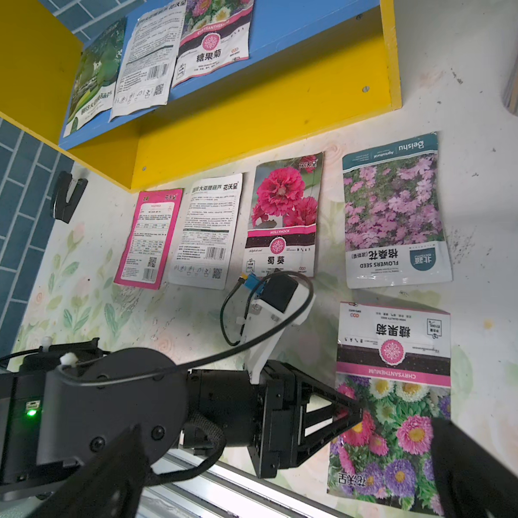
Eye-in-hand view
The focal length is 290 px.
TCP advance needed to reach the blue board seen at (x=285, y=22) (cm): 32.0
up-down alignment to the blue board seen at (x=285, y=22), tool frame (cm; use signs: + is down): -16.7
